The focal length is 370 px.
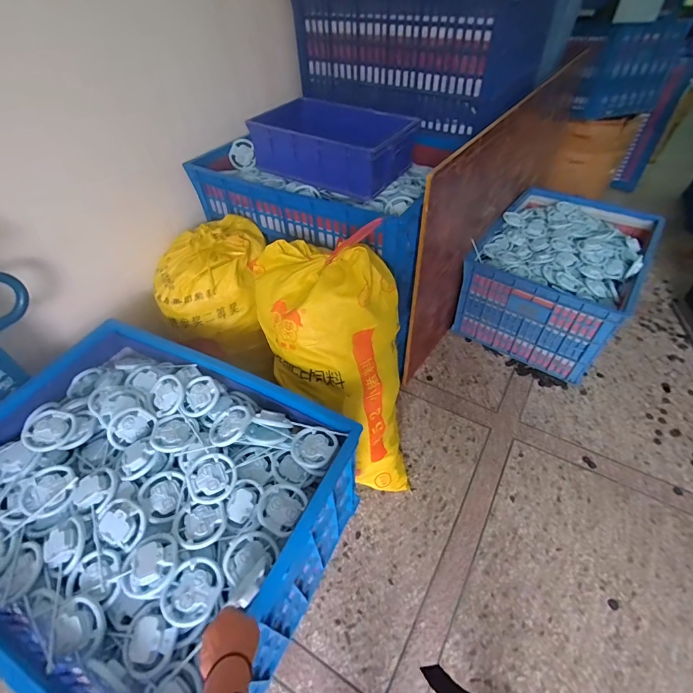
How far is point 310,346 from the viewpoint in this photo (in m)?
1.016

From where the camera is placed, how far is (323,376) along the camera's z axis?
1065mm

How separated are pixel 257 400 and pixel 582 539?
1.217 m

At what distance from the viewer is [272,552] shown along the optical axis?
30.63 inches

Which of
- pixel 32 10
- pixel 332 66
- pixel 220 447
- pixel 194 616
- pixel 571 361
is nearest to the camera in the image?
pixel 194 616

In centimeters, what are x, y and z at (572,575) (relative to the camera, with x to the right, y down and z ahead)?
(74.0, 75.1, 121.9)

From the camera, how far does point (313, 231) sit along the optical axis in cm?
124.4

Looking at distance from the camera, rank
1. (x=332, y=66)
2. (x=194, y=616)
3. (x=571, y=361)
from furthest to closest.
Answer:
(x=571, y=361) → (x=332, y=66) → (x=194, y=616)

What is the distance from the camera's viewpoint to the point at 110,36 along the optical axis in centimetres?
125.4

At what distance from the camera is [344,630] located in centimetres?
117.7

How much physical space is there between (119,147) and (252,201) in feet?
1.853

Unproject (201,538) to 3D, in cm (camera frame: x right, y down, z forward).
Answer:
(-30.5, 40.2, 78.2)

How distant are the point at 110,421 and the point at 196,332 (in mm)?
426

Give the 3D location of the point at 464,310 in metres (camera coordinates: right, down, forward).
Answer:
(0.603, -0.181, 1.894)

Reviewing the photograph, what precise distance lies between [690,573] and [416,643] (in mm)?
905

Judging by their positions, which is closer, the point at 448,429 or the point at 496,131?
the point at 496,131

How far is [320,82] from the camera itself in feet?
5.084

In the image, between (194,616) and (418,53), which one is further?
(418,53)

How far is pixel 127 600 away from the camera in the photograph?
0.737 metres

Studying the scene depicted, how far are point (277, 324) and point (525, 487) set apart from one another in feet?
3.786

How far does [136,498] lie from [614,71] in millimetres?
2662

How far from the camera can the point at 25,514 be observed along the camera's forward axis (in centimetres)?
82.7
